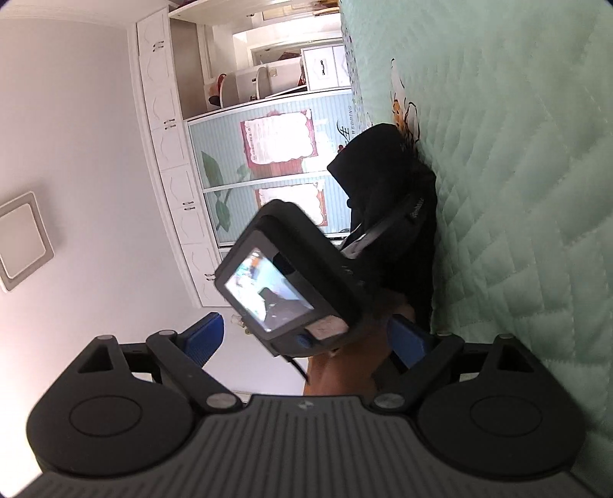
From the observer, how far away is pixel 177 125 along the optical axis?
2.47 metres

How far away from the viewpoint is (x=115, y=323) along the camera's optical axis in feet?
6.74

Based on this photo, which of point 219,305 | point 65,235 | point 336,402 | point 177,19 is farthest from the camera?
point 219,305

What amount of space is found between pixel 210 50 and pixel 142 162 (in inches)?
62.73

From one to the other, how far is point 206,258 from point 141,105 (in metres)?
1.89

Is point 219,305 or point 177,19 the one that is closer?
point 177,19

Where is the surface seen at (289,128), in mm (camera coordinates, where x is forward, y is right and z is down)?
(2420, -164, -1088)

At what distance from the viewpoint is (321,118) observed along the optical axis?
92.36 inches

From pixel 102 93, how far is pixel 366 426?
302.1 cm

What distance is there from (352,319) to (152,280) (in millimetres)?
3037

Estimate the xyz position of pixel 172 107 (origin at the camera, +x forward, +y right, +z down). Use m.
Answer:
(2.398, -1.359, -1.420)

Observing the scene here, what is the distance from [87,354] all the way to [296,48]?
3.44 meters

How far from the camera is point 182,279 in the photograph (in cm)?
323.4

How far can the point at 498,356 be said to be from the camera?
6.6cm

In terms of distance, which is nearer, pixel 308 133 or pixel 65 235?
pixel 65 235

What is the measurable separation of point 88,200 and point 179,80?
4.918ft

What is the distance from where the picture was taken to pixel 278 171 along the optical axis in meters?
2.62

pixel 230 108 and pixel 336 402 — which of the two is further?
pixel 230 108

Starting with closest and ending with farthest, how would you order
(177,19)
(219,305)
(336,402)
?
(336,402) < (177,19) < (219,305)

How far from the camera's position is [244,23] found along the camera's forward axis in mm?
2534

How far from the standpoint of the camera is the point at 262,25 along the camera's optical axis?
100.18 inches

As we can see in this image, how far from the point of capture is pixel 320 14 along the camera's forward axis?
246.6 cm

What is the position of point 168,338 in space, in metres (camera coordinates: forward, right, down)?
(0.084, -0.046, 0.030)
